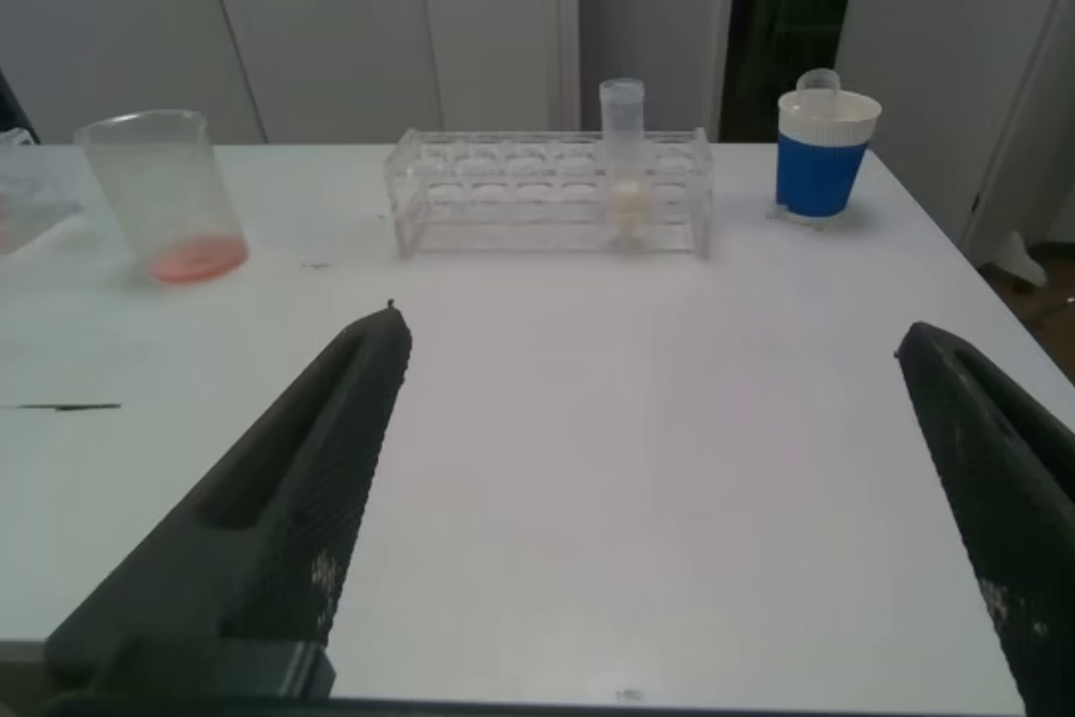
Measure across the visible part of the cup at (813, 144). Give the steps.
Physical span ≈ 6.8 cm
Edge pixels: (778, 132), (860, 162)
Apparent span = √((860 − 778)² + (162 − 132)²) = 87 px
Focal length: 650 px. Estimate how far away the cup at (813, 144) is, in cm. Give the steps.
Distance = focal length × physical span ÷ apparent span = 650 × 6.8 ÷ 87 = 50.8 cm
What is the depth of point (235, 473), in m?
0.09
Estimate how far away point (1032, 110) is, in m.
1.44
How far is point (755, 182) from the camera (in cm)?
60.4
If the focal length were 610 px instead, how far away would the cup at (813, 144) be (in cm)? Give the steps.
Distance = focal length × physical span ÷ apparent span = 610 × 6.8 ÷ 87 = 47.7 cm
